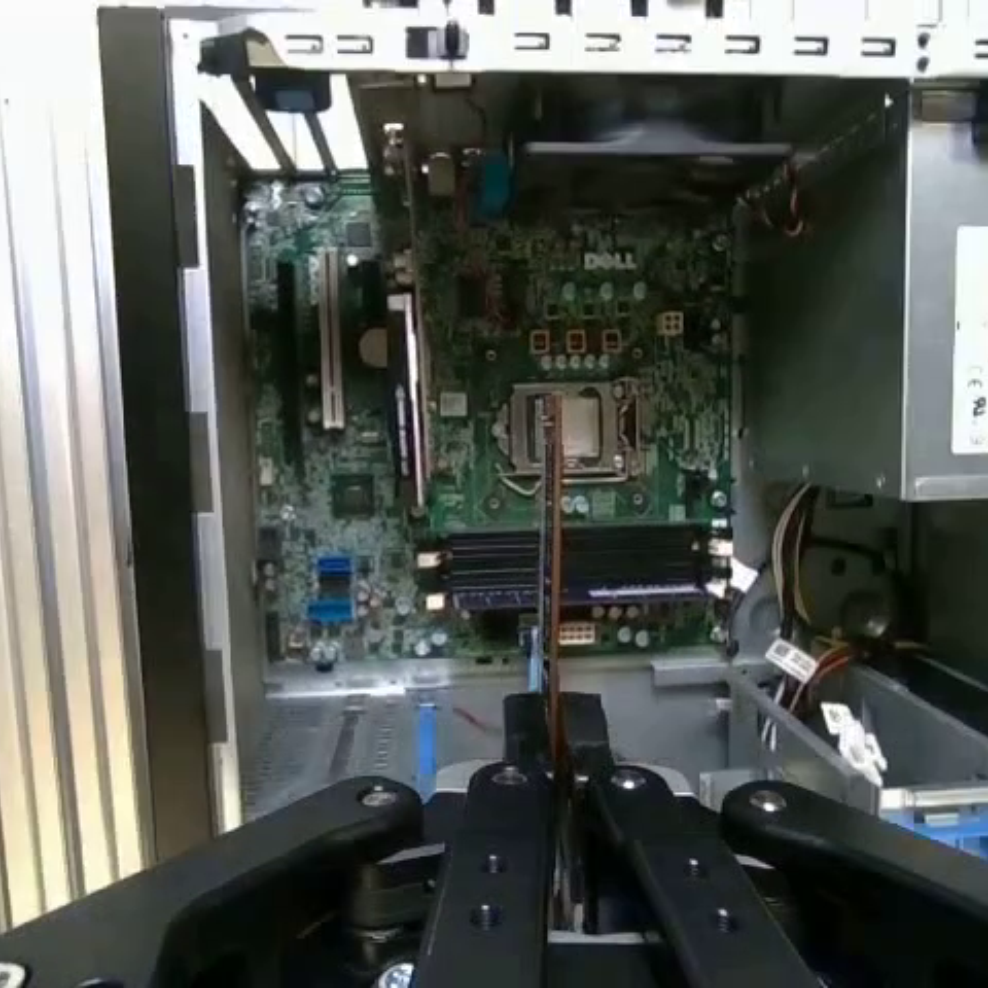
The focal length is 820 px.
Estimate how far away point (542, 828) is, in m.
0.097
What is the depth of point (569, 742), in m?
0.142
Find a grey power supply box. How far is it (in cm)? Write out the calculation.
Location: (980, 311)
Opposite edges: (929, 501), (942, 125)
Size in pixels = sqrt((942 - 929)**2 + (501 - 125)**2) = 376 px
Physical size ~ 12.9 cm
Distance = focal length * physical size / size in pixels = 820 * 12.9 / 376 = 28.1 cm
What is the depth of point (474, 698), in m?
0.446
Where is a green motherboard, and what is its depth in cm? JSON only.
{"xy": [651, 311], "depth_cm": 41.6}
